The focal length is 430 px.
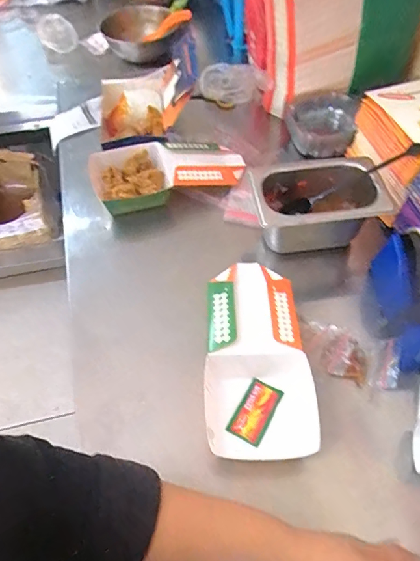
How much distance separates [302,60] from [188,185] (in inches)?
11.41

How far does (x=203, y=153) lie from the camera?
704mm

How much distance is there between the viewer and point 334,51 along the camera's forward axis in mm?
707

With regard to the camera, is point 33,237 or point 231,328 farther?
point 33,237

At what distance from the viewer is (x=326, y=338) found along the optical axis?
0.531 metres

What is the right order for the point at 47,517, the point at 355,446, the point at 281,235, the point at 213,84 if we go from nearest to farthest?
the point at 47,517 → the point at 355,446 → the point at 281,235 → the point at 213,84

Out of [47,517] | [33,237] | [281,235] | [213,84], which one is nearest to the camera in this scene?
[47,517]

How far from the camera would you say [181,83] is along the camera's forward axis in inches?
26.35

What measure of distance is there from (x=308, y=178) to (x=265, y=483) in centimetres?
39.6

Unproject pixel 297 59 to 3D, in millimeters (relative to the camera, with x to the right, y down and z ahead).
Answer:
(144, -363, 702)

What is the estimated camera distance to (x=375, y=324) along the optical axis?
1.863 ft

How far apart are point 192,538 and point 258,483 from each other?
6.43 inches

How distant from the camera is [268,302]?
1.718 ft

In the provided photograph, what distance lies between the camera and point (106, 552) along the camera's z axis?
0.983 feet

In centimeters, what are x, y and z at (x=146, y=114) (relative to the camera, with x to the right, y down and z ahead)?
(-11.2, -29.4, 75.4)

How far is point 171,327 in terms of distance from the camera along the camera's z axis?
1.807ft

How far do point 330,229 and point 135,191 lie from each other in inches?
11.65

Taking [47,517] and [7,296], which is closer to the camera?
[47,517]

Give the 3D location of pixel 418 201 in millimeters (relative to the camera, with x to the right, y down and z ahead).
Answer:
(277, -105, 568)

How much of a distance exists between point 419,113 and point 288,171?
7.45 inches

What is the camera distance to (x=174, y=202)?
2.226ft

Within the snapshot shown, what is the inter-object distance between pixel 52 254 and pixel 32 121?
2.133 feet

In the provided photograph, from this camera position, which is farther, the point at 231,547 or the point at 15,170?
the point at 15,170
